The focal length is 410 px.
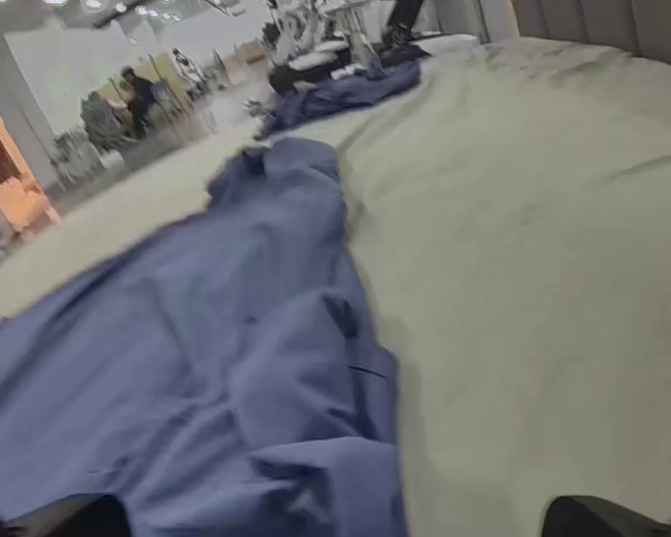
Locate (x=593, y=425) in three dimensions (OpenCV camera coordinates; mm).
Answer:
(117, 68, 150)

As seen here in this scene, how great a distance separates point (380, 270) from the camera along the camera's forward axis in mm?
302

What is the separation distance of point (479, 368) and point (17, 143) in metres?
8.001

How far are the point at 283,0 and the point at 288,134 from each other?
3.539m

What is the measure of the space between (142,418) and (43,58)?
25.649 ft

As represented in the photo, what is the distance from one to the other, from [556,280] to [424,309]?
0.287ft

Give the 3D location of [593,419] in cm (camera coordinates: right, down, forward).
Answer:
(11.9, 6.6, 15.2)

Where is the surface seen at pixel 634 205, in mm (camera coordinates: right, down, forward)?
(234, -57, 264)

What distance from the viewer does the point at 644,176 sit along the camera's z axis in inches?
11.44

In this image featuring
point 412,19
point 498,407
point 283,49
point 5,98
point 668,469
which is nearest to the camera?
point 668,469

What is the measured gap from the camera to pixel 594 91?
0.490 meters

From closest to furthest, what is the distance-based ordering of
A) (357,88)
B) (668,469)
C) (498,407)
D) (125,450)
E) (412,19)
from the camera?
(668,469) < (498,407) < (125,450) < (357,88) < (412,19)

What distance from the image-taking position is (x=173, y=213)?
0.627 metres

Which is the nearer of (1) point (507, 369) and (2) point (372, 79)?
(1) point (507, 369)

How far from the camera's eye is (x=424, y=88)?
0.731 m

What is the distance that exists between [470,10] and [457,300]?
12.330ft

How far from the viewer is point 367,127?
2.041ft

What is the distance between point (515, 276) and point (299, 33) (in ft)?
13.668

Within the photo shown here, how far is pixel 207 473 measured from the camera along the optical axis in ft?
0.602

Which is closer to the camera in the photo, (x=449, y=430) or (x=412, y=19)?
(x=449, y=430)

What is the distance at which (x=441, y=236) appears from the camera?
31.3 cm

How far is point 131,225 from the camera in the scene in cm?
68.0

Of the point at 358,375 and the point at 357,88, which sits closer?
the point at 358,375
